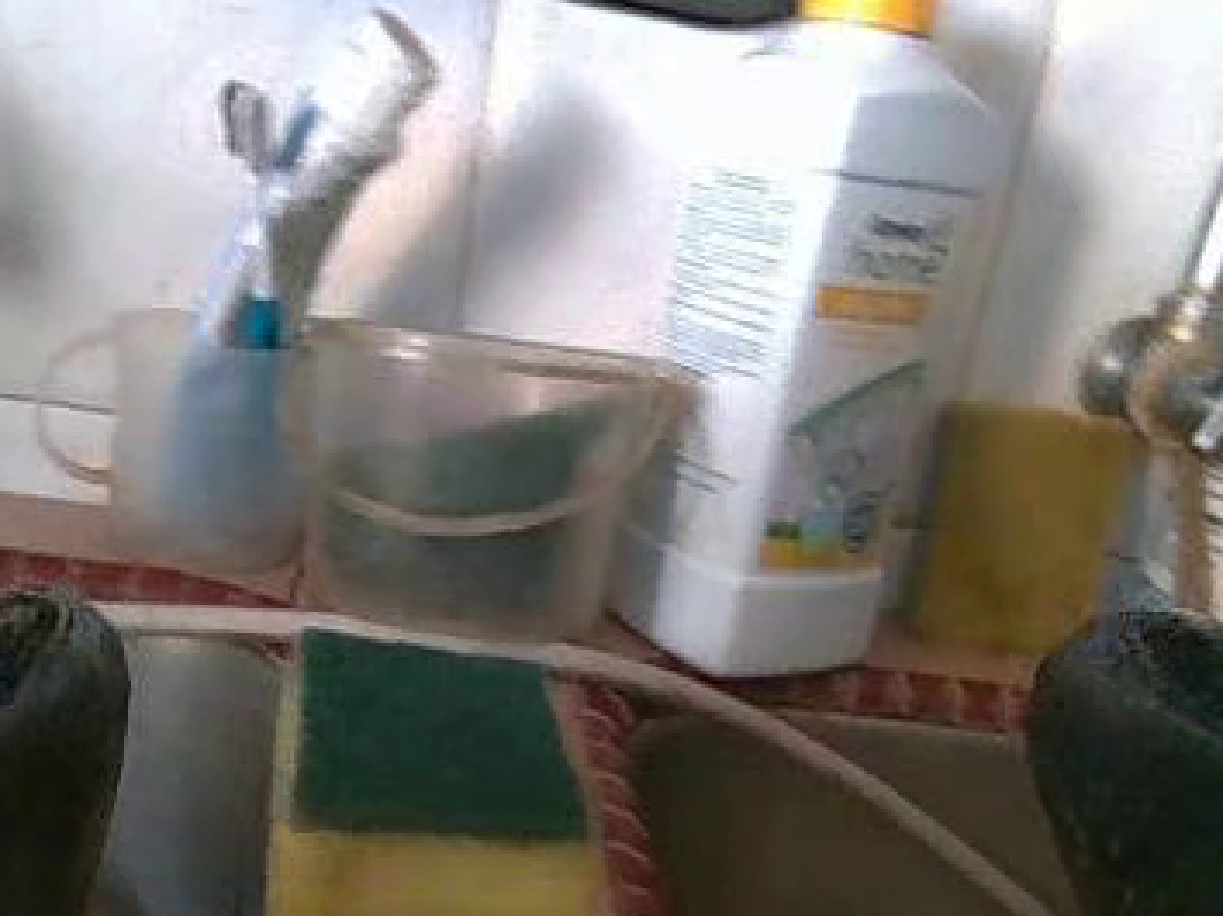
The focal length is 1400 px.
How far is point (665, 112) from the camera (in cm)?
49.2
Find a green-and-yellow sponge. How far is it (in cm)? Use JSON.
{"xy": [419, 776], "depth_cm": 31.0}
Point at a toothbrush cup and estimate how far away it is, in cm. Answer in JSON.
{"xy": [181, 426], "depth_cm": 46.2}
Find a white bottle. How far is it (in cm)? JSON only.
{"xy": [820, 319], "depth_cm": 41.4}
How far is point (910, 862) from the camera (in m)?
0.463
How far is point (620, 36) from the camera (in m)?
0.484
